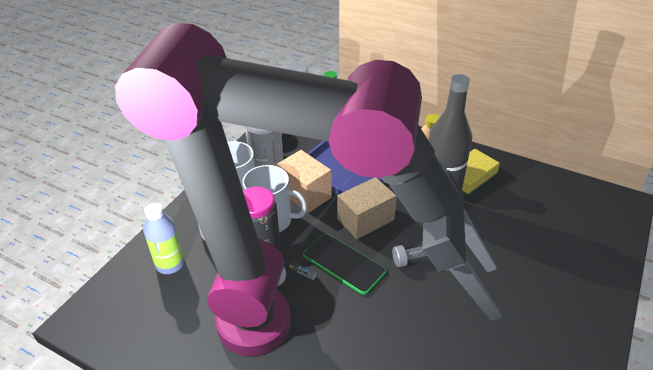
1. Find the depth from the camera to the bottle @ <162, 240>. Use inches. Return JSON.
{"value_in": 38.3}
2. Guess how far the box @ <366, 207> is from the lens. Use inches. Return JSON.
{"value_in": 41.6}
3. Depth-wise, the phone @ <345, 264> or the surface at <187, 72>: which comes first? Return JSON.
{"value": "surface at <187, 72>"}
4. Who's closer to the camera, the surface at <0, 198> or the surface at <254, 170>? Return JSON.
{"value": "surface at <254, 170>"}
